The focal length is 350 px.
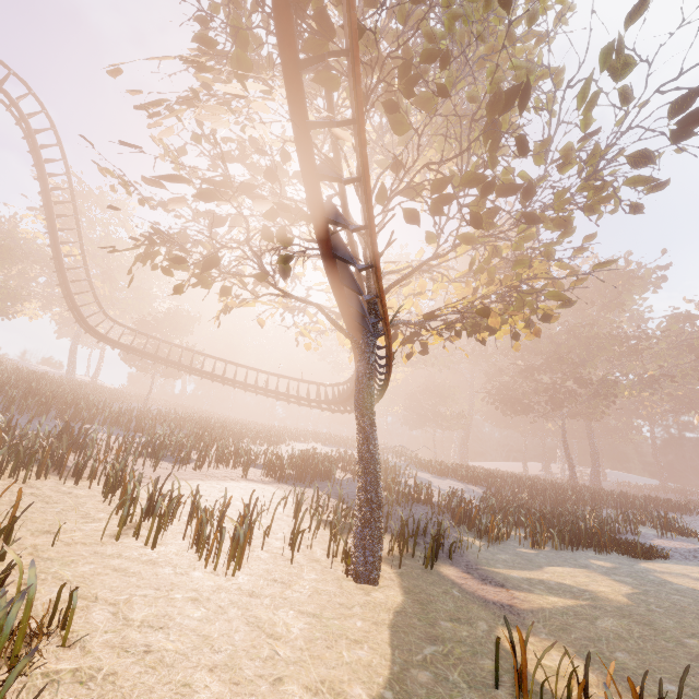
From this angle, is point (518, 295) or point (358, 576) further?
point (518, 295)

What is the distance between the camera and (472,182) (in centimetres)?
728

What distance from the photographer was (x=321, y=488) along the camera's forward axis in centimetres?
1650

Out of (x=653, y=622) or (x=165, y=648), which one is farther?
(x=653, y=622)

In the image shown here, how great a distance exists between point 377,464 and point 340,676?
15.3 ft

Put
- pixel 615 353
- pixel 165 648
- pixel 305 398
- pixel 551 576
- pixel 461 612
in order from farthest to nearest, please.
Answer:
pixel 615 353
pixel 305 398
pixel 551 576
pixel 461 612
pixel 165 648

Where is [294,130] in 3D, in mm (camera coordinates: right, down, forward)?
(-1076, -4273, 6820)

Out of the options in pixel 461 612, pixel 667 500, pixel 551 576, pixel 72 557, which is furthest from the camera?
pixel 667 500

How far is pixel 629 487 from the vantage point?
192ft

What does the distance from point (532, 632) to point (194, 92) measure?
41.9 feet

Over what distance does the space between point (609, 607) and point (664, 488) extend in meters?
67.7

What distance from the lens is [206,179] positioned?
805 centimetres

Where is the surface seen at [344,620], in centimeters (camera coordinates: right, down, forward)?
(-9, 502, 646)

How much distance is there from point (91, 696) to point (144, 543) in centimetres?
415

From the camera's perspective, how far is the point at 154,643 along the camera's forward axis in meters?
5.00

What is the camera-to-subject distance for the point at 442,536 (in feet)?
39.4

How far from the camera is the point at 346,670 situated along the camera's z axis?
5.19 m

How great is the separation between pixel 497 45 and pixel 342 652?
48.4 feet

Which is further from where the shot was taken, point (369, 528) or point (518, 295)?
point (518, 295)

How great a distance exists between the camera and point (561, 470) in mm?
76312

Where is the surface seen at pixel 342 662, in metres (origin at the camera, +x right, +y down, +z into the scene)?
(-0.11, 4.77, 5.33)

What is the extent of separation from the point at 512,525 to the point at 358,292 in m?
15.8

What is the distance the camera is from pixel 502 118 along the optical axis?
8.25 m
